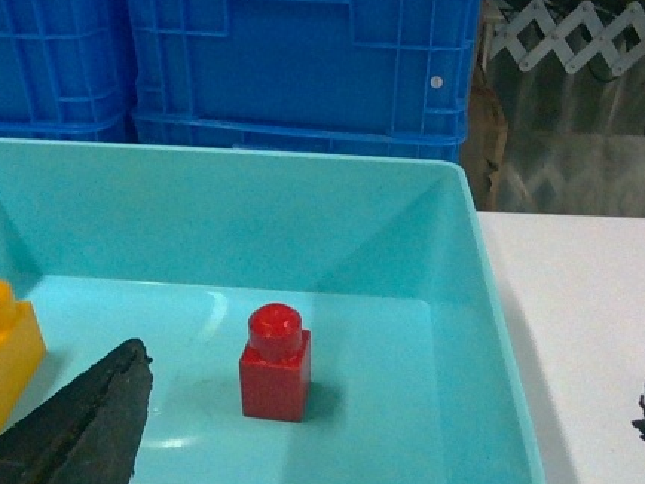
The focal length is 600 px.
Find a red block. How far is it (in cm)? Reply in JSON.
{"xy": [274, 365], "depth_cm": 28.7}
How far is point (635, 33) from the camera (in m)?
1.243
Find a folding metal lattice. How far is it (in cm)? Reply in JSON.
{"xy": [632, 36], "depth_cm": 125.7}
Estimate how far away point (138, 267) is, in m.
0.405
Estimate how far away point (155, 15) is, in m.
0.513
